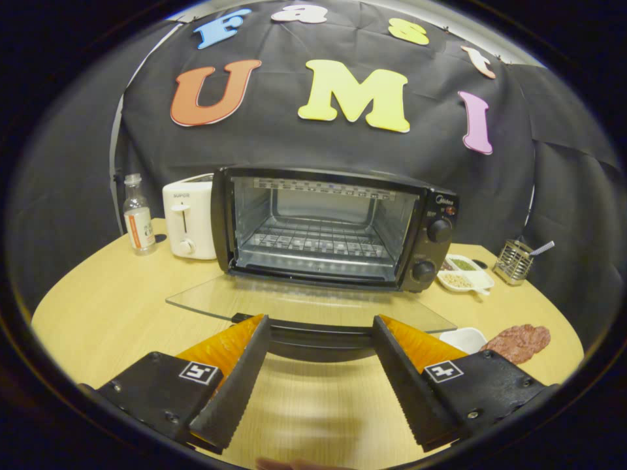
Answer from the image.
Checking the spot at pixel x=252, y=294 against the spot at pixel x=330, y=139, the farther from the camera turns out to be the spot at pixel x=330, y=139.
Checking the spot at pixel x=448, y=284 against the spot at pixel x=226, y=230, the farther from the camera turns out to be the spot at pixel x=448, y=284.
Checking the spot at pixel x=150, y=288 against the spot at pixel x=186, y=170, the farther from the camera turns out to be the spot at pixel x=186, y=170.
